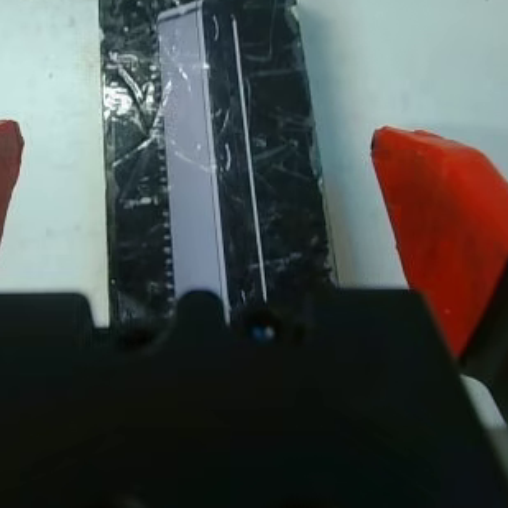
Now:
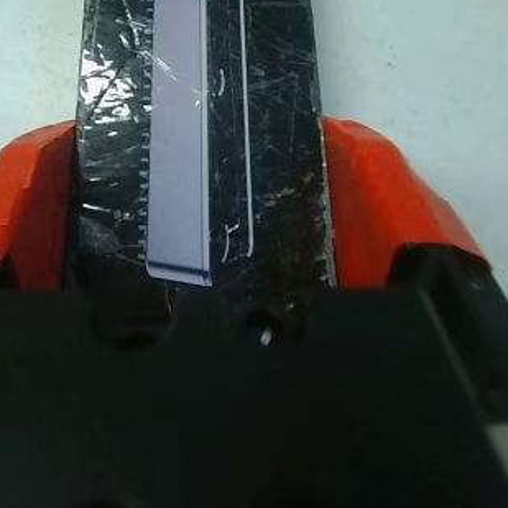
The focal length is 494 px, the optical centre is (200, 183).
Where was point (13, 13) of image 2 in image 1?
[0, 113]
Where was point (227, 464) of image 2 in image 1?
on the gripper
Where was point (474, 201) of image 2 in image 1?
hidden
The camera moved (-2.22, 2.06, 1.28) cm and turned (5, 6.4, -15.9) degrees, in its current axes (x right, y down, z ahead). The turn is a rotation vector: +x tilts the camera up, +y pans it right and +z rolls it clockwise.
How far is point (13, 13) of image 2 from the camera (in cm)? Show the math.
Same point in image 1: (0, 113)
Lens distortion: small
With the camera's turn undone = (0, 113) rotated by (-5, -6.4, 15.9) degrees = (-41, 92)
Disparity in y = 92 - 13 = 79 px
Pixels from centre = 92 - 183 = -91 px
Depth = (focal length · move down - pixels from centre · move ahead) / disparity = (494 · 2.06 - (-91) · 1.28) / 79 = (1017.64 - (-116.48)) / 79 = 1134.12 / 79 = 14.4 cm
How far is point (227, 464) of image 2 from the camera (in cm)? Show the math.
Same point in image 1: it moves with the camera, so can't triangulate
Estimated depth ≈ 4.3 cm
